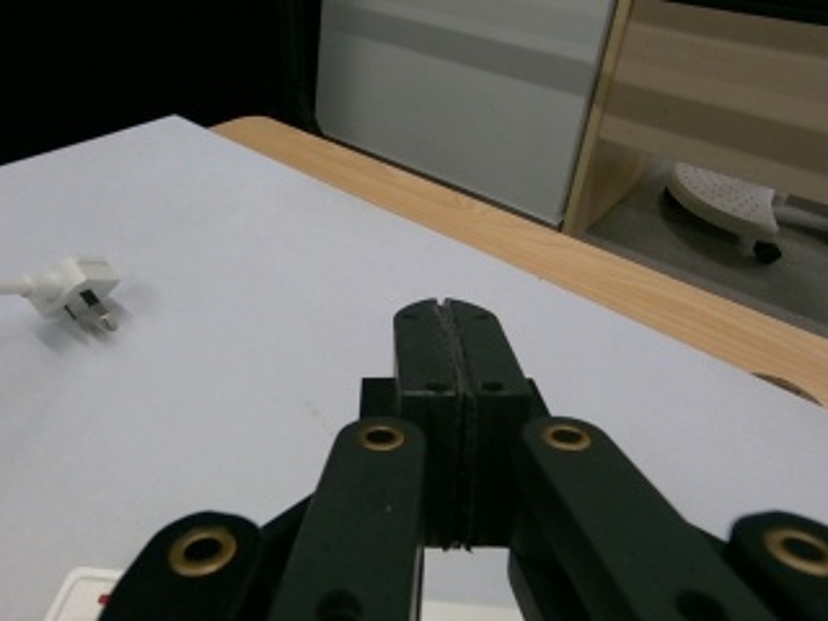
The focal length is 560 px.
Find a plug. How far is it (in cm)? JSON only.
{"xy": [71, 288], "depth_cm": 27.9}
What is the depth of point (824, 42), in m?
1.036
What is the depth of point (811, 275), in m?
1.505
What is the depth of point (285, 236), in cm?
38.8
